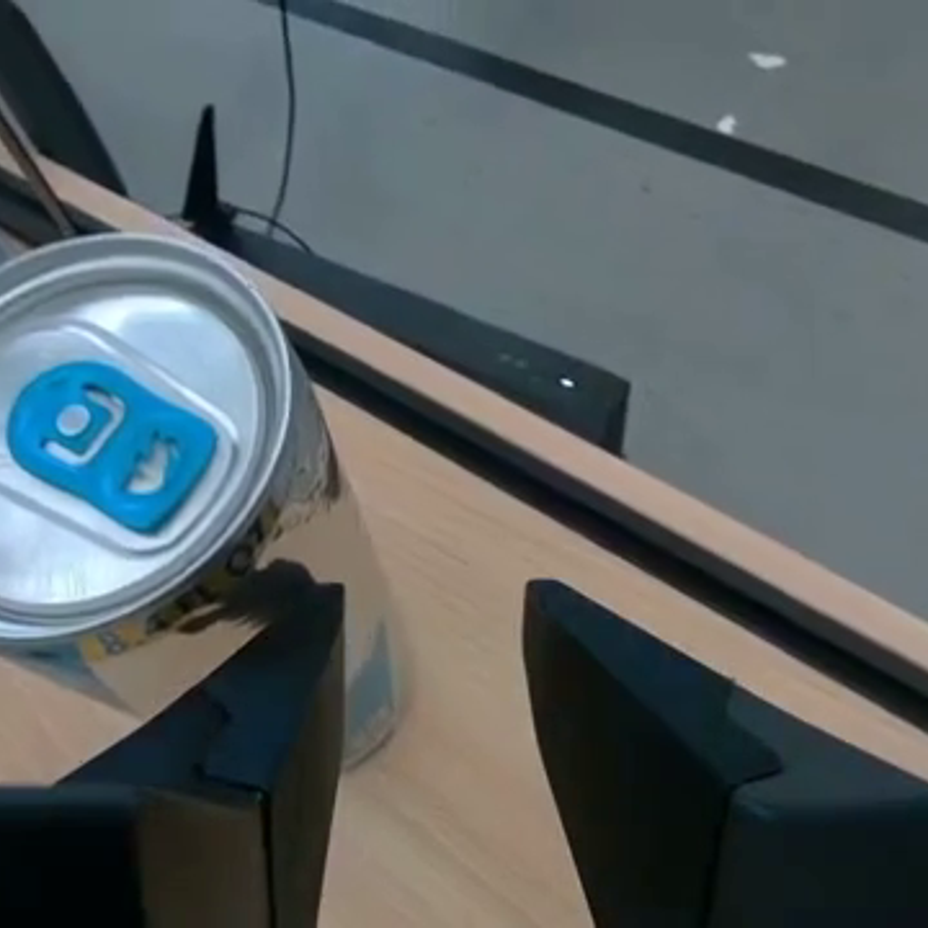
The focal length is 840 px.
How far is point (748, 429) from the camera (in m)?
1.165
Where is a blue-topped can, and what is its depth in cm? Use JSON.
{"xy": [104, 501], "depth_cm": 9.0}
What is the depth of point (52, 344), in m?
0.102
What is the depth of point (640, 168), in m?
1.396
